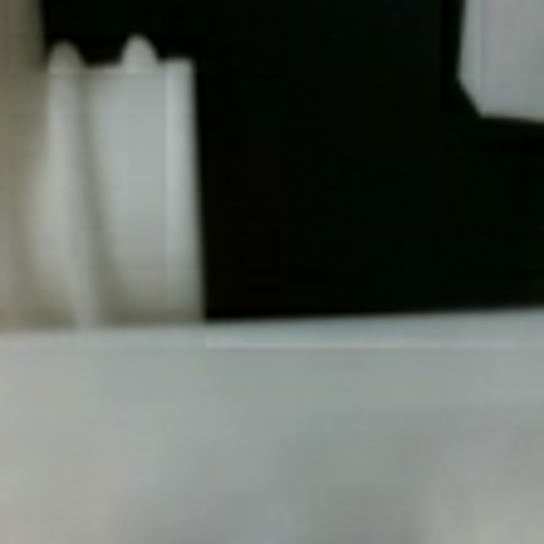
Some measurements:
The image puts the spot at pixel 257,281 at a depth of 133 mm.
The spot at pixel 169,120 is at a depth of 91 mm.
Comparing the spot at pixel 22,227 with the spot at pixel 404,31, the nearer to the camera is the spot at pixel 22,227.
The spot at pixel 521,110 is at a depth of 116 mm.
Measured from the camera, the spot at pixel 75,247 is 90 mm away.
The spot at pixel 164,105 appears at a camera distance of 91 mm.
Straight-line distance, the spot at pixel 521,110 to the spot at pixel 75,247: 66 mm.
